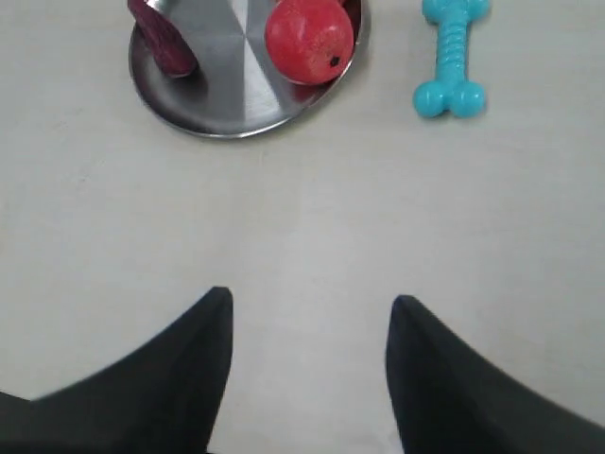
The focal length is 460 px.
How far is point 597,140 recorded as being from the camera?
38.7cm

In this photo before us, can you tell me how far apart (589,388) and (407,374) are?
30.8 cm

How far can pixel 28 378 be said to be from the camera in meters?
0.440

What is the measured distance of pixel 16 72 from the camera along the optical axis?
572 mm

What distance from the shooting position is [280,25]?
0.409m

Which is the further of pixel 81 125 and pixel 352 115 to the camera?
pixel 81 125

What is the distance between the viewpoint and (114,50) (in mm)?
546

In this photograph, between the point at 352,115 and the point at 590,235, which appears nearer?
the point at 590,235

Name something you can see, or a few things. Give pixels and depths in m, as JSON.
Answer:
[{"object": "plate", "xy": [228, 105], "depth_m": 0.480}, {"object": "bone", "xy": [453, 57], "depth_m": 0.416}]

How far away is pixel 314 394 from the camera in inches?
14.79

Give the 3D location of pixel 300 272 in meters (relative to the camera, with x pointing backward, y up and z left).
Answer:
(-0.410, -0.057, 0.001)

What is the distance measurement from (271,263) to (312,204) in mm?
65

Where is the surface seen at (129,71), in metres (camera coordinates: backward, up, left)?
(-0.505, 0.147, 0.186)

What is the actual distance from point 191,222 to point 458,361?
15.38 inches

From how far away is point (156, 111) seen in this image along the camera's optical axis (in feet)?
1.587

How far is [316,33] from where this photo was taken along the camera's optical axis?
40.0cm

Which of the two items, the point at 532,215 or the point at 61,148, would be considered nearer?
the point at 532,215
